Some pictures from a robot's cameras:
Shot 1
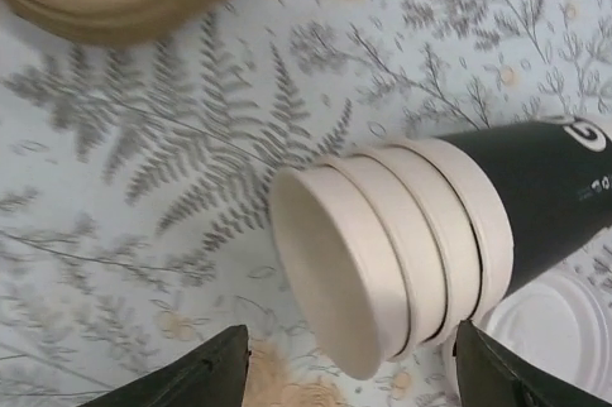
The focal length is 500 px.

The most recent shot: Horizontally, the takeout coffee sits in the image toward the right.
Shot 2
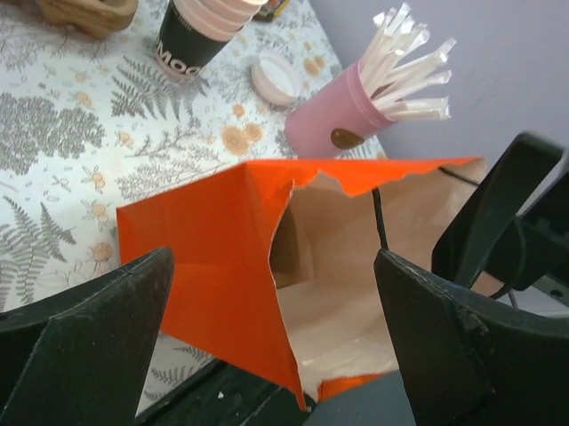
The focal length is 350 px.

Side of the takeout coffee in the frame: left.
